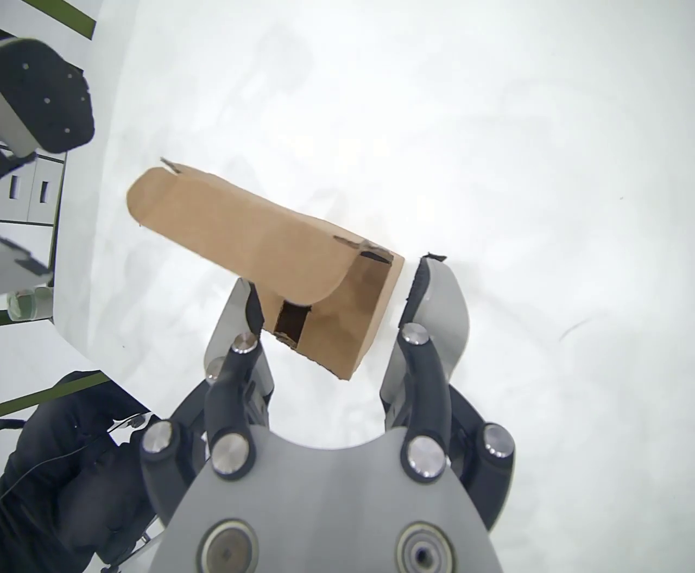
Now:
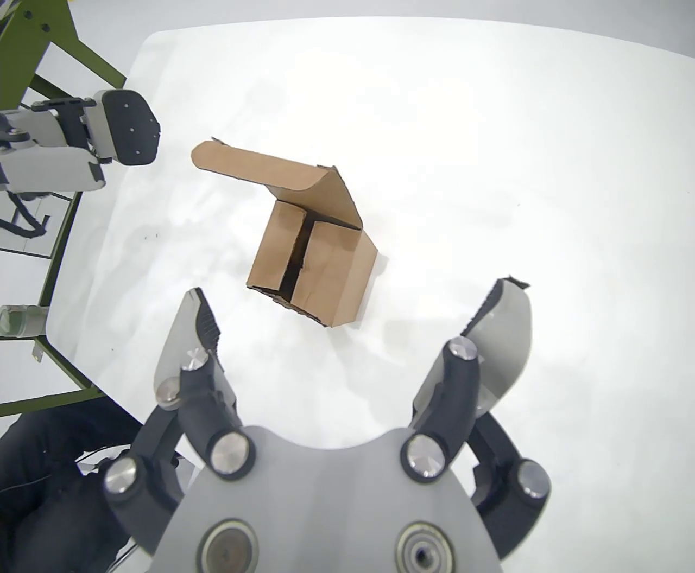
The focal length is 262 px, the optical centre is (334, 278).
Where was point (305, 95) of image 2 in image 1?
[324, 30]
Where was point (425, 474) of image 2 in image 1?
on the gripper
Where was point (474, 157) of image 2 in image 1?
[567, 129]
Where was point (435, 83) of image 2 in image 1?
[513, 14]
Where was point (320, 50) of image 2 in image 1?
out of view
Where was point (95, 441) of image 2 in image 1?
[124, 411]
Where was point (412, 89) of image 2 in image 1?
[479, 21]
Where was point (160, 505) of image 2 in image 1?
on the gripper
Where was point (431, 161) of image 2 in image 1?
[505, 132]
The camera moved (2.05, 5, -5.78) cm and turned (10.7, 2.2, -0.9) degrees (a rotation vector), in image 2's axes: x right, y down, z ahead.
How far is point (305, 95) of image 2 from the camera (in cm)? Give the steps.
Match in image 1: (324, 30)
Lens distortion: too large to triangulate
Estimated depth: about 31.4 cm
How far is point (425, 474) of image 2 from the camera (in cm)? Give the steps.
Match in image 1: it moves with the camera, so can't triangulate
Estimated depth: about 5.3 cm
